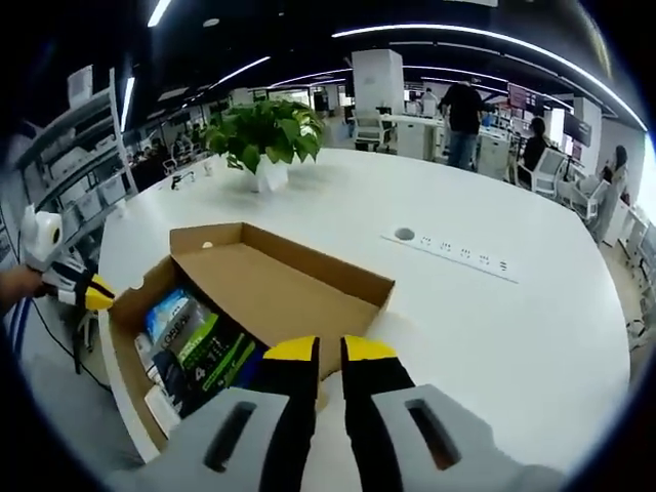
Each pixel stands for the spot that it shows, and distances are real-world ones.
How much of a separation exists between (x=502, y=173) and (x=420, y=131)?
126.0 cm

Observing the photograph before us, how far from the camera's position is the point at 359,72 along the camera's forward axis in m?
4.133

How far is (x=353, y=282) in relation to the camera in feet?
0.928

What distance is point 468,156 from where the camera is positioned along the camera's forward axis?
6.816 ft

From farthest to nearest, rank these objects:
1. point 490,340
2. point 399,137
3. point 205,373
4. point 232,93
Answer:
point 232,93 → point 399,137 → point 490,340 → point 205,373

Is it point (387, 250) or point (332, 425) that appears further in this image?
point (387, 250)

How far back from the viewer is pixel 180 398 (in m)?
0.132

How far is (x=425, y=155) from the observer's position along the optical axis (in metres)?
2.715

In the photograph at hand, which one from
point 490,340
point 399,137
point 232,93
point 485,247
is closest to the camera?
point 490,340

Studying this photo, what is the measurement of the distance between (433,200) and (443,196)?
51 millimetres

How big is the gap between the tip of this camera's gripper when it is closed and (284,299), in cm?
13.2

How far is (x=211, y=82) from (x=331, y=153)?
6.274 metres

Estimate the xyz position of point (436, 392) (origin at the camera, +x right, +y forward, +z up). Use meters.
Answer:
(0.034, 0.050, -0.047)

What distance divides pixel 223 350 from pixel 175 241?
8.25 inches

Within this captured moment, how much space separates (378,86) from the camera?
4162 mm

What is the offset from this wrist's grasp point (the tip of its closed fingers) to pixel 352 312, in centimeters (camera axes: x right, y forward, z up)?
(1.6, 12.0, -2.8)

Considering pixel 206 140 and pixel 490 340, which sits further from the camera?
pixel 206 140

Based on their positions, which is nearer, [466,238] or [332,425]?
[332,425]

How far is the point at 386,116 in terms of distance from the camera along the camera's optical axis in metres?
2.760

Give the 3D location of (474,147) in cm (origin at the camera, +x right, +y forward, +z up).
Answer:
(175.2, 198.8, 115.1)

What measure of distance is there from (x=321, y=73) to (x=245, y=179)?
5.926 m

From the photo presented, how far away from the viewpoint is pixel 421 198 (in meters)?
0.538

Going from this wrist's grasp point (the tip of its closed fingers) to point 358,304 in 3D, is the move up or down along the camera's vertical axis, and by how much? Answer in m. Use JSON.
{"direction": "down", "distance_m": 0.024}

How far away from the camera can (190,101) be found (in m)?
4.330

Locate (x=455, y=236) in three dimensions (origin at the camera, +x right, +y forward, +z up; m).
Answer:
(0.263, 0.393, 0.013)

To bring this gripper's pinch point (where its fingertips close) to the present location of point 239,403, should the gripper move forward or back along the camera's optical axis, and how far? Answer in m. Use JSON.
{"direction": "back", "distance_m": 0.079}

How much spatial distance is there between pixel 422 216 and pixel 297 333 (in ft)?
1.293
